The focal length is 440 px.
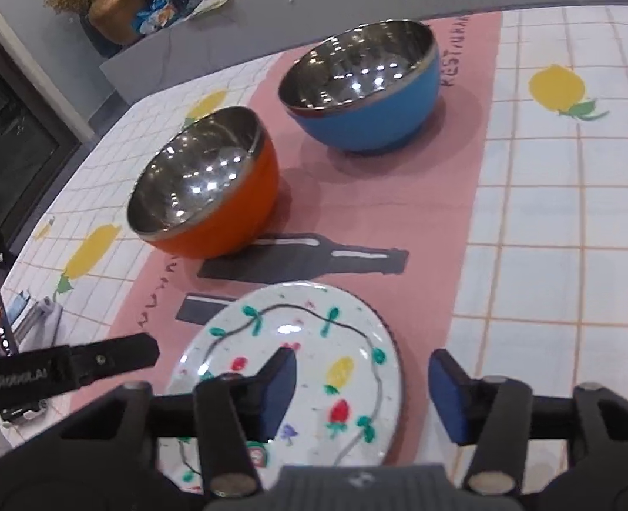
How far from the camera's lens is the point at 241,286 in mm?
324

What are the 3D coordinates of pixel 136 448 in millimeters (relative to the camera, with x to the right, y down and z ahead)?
(-30, 32, 65)

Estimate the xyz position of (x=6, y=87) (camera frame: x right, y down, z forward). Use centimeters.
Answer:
(-182.0, -95.1, 195.6)

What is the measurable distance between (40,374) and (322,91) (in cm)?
29.6

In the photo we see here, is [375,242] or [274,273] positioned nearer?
[375,242]

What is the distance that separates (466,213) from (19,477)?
0.880 ft

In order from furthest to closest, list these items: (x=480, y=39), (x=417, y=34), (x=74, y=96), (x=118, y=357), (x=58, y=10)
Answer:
1. (x=74, y=96)
2. (x=58, y=10)
3. (x=480, y=39)
4. (x=417, y=34)
5. (x=118, y=357)

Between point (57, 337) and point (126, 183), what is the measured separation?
0.750ft

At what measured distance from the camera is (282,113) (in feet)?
1.489

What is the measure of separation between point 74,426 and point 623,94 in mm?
377

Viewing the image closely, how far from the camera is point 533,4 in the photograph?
45.24 inches

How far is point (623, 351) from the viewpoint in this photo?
0.173 meters

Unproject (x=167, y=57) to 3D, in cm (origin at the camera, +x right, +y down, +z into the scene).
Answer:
(-74.6, -96.7, 193.9)

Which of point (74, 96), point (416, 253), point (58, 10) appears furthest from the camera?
point (74, 96)

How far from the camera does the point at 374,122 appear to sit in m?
0.289

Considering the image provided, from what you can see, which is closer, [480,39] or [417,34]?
[417,34]

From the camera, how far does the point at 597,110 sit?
0.267 metres

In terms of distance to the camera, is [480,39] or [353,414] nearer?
[353,414]

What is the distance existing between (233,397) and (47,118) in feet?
9.091

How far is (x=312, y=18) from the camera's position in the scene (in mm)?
1523

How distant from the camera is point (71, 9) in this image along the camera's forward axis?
1847mm

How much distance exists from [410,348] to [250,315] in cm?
9.9

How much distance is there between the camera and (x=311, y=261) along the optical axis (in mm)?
306
